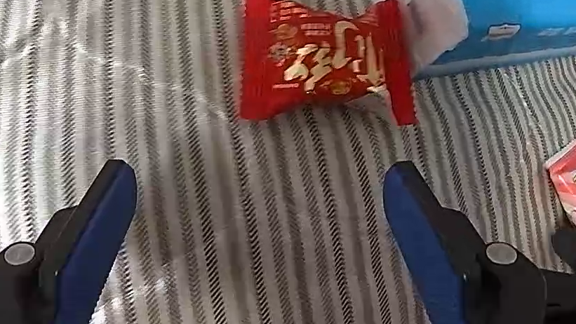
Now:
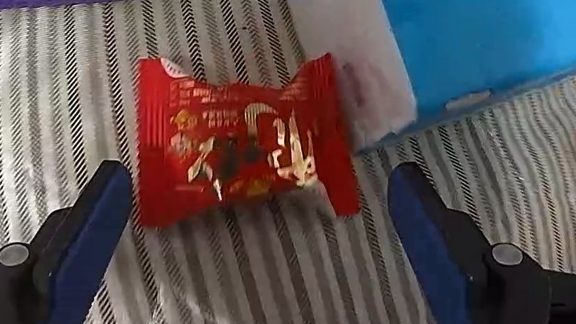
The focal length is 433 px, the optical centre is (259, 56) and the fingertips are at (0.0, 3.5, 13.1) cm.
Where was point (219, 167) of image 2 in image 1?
[312, 68]
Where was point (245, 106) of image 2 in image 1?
[336, 22]
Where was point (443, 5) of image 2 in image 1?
out of view
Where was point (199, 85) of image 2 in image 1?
[297, 6]
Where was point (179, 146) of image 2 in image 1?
[278, 52]
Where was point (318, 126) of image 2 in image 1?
[386, 48]
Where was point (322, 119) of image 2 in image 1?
[389, 43]
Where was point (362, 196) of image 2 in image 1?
[416, 112]
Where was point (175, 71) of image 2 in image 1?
out of view
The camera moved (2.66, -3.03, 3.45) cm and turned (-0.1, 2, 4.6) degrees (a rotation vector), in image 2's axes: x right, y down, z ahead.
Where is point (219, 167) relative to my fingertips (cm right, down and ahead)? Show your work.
In image 1: (312, 68)
Lens distortion: small
Without the rotation = (312, 68) rotated by (0.1, -2, -4.6) degrees = (297, 64)
Disparity in y = 64 - 167 = -103 px
Pixels from centre = 64 - 56 = 8 px
Depth = (focal length * move down - pixels from centre * move ahead) / disparity = (433 * (-3.03) - 8 * 3.45) / (-103) = (-1311.99 - 27.6) / (-103) = -1339.59 / (-103) = 13.0 cm
Right of the camera = (x - centre x) * depth / focal length = (219 - 259) * 13.0 / 433 = -1.2 cm
Down from the camera = (y - centre y) * depth / focal length = (167 - 56) * 13.0 / 433 = 3.3 cm
From the fingertips = (right, down, depth) - fingertips = (-1.2, 3.3, 13.0) - (0.0, 3.5, 13.1) = (-1.2, -0.2, -0.1) cm
Would the fingertips close on that exact spot? yes
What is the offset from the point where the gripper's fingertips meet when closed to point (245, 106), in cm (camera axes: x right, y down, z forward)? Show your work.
In image 1: (336, 22)
Lens distortion: small
Without the rotation = (336, 22) rotated by (0.1, -2, -4.6) degrees = (318, 16)
Disparity in y = 16 - 106 = -90 px
Pixels from centre = 16 - 56 = -40 px
Depth = (focal length * move down - pixels from centre * move ahead) / disparity = (433 * (-3.03) - (-40) * 3.45) / (-90) = (-1311.99 - (-138)) / (-90) = -1173.99 / (-90) = 13.0 cm
Right of the camera = (x - centre x) * depth / focal length = (245 - 259) * 13.0 / 433 = -0.4 cm
Down from the camera = (y - centre y) * depth / focal length = (106 - 56) * 13.0 / 433 = 1.5 cm
From the fingertips = (right, down, depth) - fingertips = (-0.4, 1.5, 13.0) - (0.0, 3.5, 13.1) = (-0.4, -2.0, -0.1) cm
Would the fingertips close on that exact spot? no
